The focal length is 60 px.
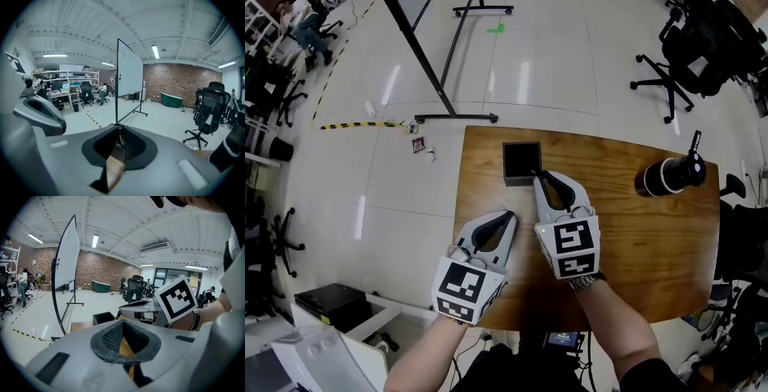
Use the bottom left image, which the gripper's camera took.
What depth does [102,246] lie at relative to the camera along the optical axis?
300.9 centimetres

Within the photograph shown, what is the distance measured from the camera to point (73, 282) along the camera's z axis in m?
2.608

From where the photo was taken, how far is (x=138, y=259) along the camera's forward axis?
4.022 meters

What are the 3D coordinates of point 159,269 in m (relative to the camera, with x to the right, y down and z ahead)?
(3.201, -2.069, 4.339)

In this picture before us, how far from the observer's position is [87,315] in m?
1.328

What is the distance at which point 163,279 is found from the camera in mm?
4142

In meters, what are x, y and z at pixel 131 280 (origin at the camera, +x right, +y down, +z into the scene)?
(0.220, -0.295, 1.407)

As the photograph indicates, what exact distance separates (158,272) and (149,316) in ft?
18.288

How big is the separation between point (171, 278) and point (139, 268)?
118.73 inches

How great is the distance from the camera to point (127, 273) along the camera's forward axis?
477.5 cm

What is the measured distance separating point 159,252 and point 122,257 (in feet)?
8.972

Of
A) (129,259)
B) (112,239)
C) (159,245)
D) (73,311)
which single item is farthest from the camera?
(129,259)

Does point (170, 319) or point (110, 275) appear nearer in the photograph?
point (170, 319)

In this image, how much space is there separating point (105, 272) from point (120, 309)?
4.089 m

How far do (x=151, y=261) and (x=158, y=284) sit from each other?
2057 mm

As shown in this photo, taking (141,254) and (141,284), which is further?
(141,254)

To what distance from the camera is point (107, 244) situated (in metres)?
2.773

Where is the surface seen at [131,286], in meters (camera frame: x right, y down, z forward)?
(0.225, -0.146, 1.450)

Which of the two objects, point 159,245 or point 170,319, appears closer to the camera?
point 170,319

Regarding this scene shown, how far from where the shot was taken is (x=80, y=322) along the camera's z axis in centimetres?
29.0

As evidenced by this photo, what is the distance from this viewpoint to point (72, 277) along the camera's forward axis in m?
1.036

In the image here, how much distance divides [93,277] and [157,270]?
5.200 meters

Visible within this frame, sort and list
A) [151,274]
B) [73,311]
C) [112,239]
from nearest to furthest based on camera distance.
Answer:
[73,311] → [112,239] → [151,274]
